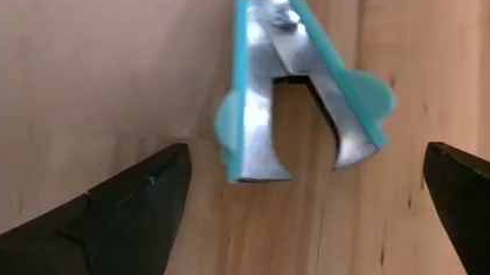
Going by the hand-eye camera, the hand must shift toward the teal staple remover up.
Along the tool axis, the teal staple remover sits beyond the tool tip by nine millimetres.
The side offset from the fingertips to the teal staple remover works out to eight millimetres left.
